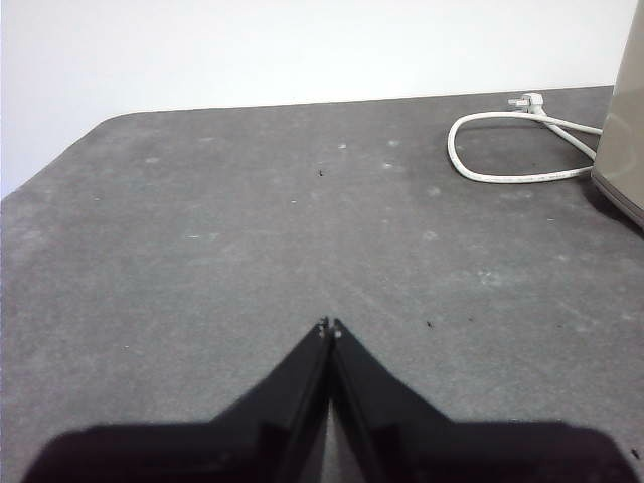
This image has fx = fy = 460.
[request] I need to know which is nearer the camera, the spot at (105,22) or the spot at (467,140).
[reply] The spot at (467,140)
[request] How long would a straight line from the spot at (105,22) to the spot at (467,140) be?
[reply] Around 55.1 cm
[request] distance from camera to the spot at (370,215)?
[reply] Around 43.1 cm
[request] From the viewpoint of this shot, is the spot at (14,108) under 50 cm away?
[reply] No
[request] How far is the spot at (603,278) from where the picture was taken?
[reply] Around 33.3 cm
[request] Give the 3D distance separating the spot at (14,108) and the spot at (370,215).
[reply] Around 65.3 cm
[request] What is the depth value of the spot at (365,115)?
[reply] Around 68.5 cm
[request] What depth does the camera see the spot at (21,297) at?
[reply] Around 35.3 cm
